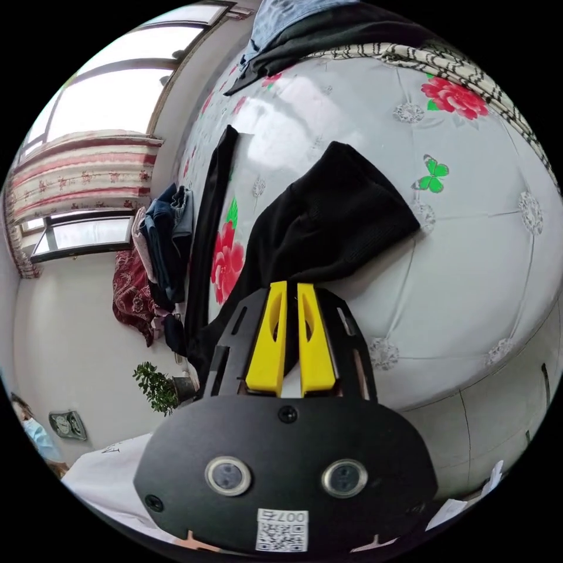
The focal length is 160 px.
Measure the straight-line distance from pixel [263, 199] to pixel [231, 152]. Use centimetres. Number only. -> 22.1
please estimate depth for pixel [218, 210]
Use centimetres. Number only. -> 34.8
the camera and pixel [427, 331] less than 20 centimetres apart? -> Yes.
